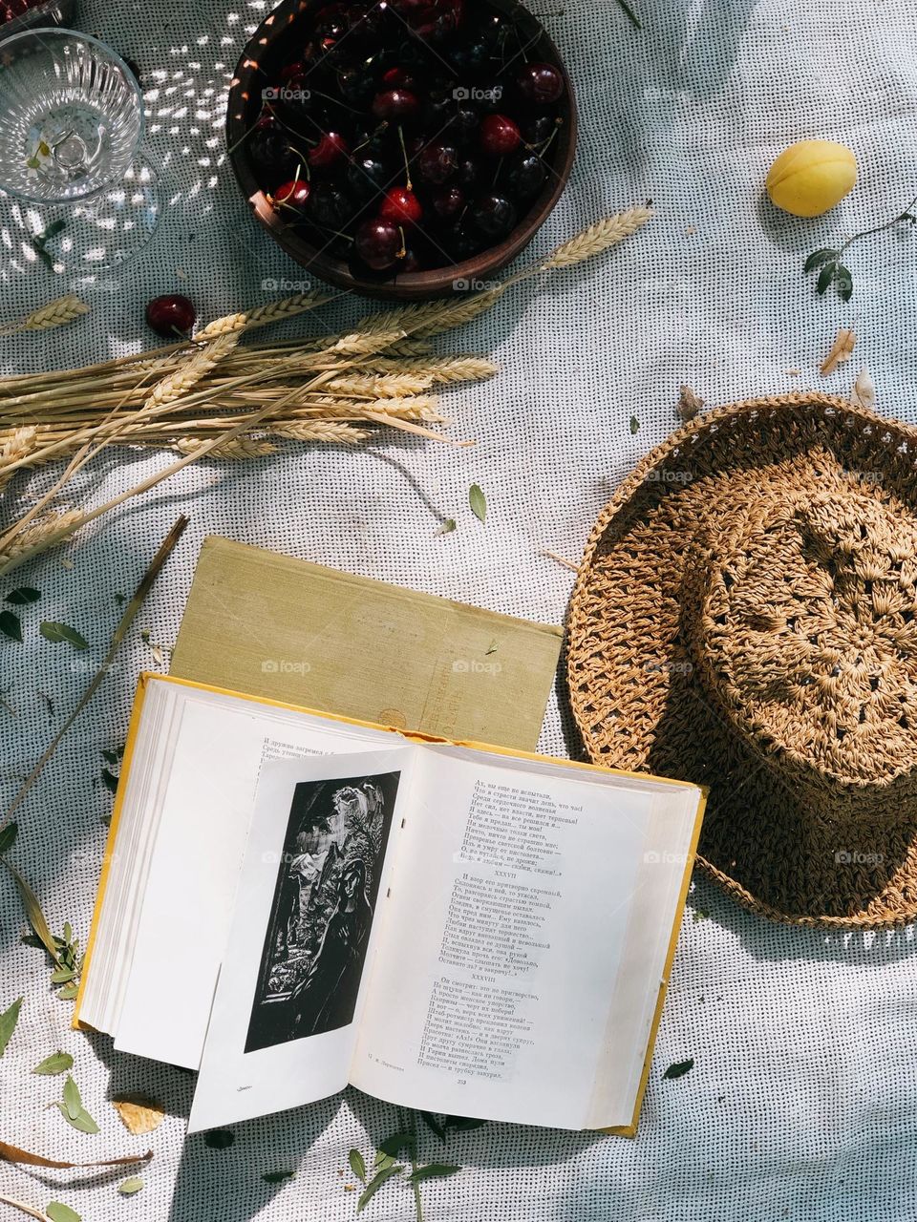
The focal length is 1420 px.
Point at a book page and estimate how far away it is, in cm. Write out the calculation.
Pixel: (205, 856)
Edge pixels: (139, 1055), (257, 703)
Size in the image = √((257 − 139)² + (1055 − 703)²) = 371 px
True size ≈ 17.3 cm
Distance = focal length × true size / size in the image = 1420 × 17.3 / 371 = 66.2 cm
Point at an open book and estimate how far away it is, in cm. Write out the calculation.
Pixel: (384, 915)
Edge pixels: (105, 875), (668, 958)
Size in the image = √((668 − 105)² + (958 − 875)²) = 569 px
True size ≈ 26.8 cm
Distance = focal length × true size / size in the image = 1420 × 26.8 / 569 = 66.9 cm
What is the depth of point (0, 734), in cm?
69.7
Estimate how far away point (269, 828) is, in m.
0.64
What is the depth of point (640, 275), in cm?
72.4
